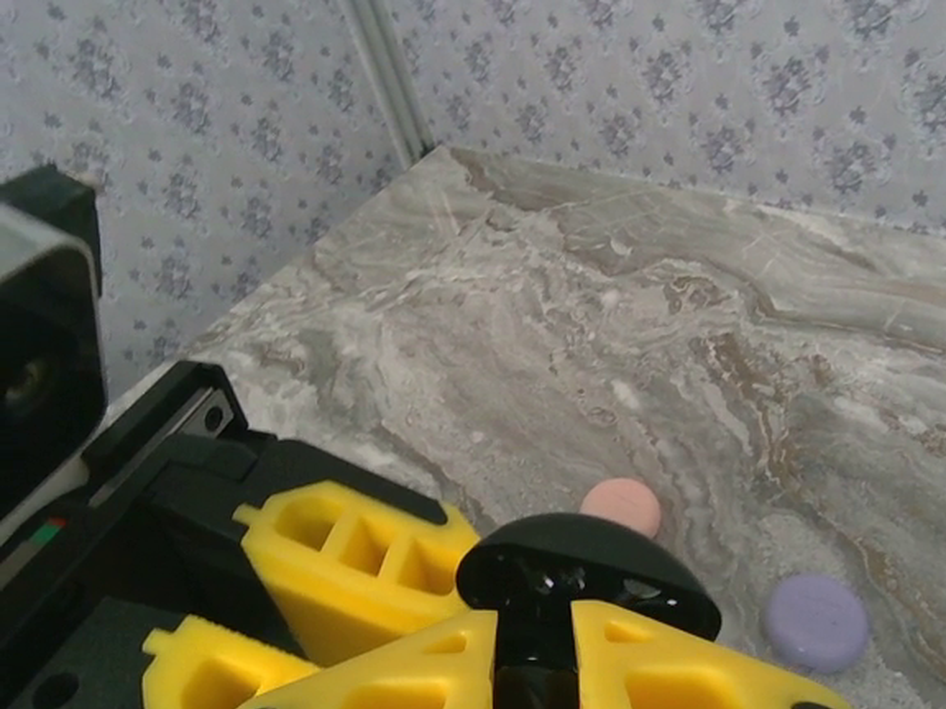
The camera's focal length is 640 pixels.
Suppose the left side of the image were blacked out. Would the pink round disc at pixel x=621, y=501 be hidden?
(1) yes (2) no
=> (2) no
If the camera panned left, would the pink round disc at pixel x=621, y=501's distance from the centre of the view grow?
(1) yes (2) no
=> (1) yes
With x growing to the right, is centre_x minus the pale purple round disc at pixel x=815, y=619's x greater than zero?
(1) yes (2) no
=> (2) no
